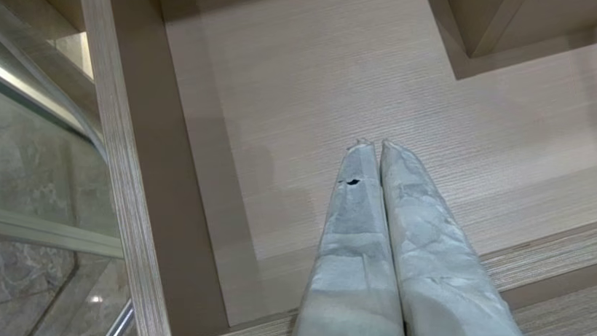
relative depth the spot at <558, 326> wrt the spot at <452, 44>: -9.4 inches
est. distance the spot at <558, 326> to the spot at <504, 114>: 10.0 inches
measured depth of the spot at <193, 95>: 16.1 inches
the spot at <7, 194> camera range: 14.6 inches
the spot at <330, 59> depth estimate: 16.1 inches
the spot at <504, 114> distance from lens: 15.1 inches
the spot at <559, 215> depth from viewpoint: 14.1 inches
